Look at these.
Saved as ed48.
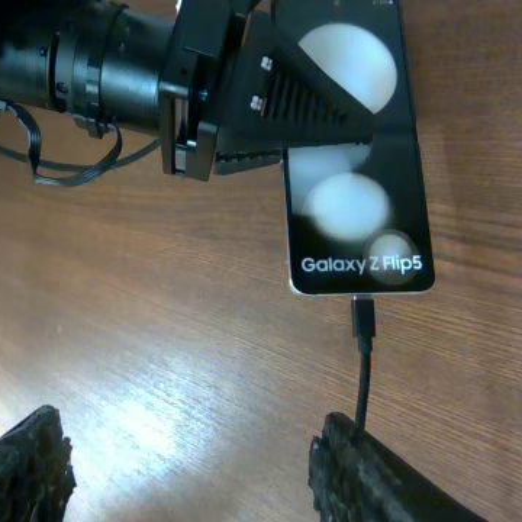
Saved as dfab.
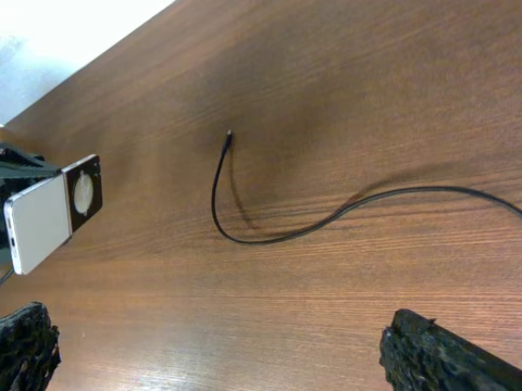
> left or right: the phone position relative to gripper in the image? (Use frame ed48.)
Right
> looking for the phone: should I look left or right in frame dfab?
Left
